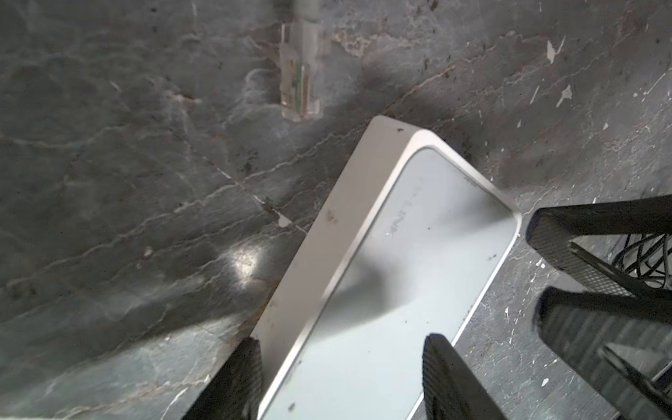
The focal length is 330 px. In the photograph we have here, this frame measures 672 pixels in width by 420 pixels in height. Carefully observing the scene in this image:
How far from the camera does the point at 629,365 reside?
0.090 m

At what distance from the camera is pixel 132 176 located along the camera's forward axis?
0.082 meters

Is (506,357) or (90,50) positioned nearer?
(90,50)

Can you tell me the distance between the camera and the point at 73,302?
0.288 feet

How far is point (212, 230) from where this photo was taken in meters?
0.096

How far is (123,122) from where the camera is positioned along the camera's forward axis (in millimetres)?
76

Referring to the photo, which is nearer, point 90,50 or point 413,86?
point 90,50

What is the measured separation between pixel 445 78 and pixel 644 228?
85 millimetres

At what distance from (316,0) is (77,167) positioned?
2.74 inches

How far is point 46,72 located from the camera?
67 millimetres

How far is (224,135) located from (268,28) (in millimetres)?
28

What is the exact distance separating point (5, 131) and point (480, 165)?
14.6 centimetres

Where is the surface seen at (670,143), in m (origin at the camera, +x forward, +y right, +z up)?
(0.211, 0.225, 0.042)

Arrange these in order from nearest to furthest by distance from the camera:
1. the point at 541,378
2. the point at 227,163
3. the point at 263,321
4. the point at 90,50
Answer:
the point at 90,50 → the point at 227,163 → the point at 263,321 → the point at 541,378

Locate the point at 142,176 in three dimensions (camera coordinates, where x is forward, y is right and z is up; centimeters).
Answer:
(8.3, -4.8, 0.8)

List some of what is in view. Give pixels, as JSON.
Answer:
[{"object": "clear snap-in plug", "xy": [299, 81]}]

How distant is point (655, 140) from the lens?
0.200 meters

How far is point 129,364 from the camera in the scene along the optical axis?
0.101m
